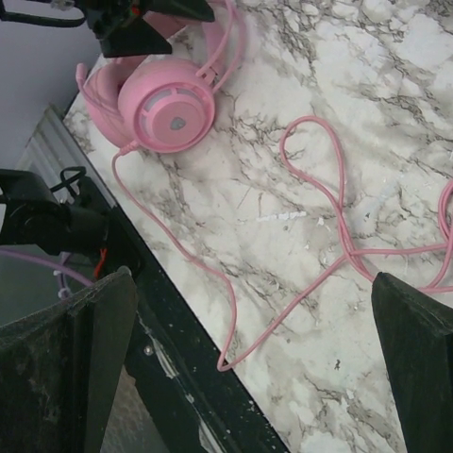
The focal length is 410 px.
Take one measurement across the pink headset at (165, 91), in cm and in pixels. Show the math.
Real span ≈ 18.3 cm
Opposite edges: (94, 123), (240, 59)
Span in pixels = √((240 - 94)² + (123 - 59)²) = 159 px
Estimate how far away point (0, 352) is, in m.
0.08
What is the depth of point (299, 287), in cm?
39.8
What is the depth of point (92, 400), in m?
0.11
